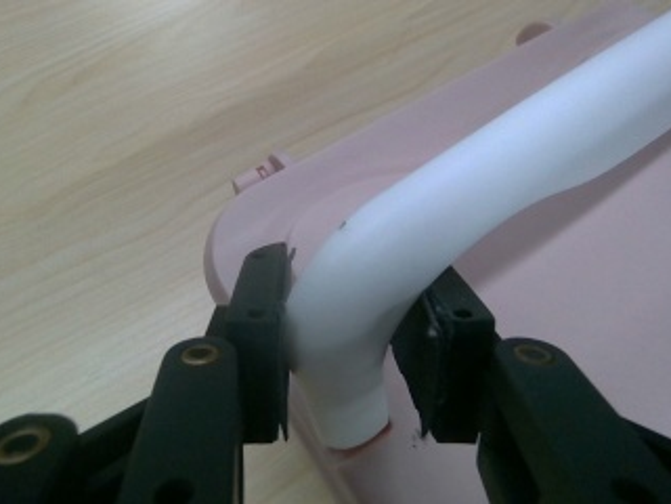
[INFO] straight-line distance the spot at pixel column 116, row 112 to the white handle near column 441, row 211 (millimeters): 283
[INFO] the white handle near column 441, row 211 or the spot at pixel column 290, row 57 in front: white handle near column 441, row 211
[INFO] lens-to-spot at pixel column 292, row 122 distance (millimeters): 321
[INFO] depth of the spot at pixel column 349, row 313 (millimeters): 87
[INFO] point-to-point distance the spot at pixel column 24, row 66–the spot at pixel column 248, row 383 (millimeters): 332
